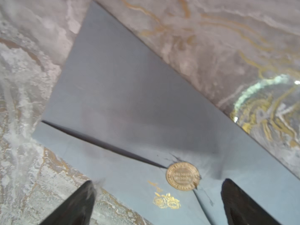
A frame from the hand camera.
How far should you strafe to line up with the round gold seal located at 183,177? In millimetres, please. 20 mm to the right.
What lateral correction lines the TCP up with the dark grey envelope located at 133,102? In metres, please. 0.018 m to the left.
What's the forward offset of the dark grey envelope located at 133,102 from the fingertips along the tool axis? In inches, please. 1.0 in.
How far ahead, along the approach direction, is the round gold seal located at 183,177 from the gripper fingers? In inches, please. 0.5 in.
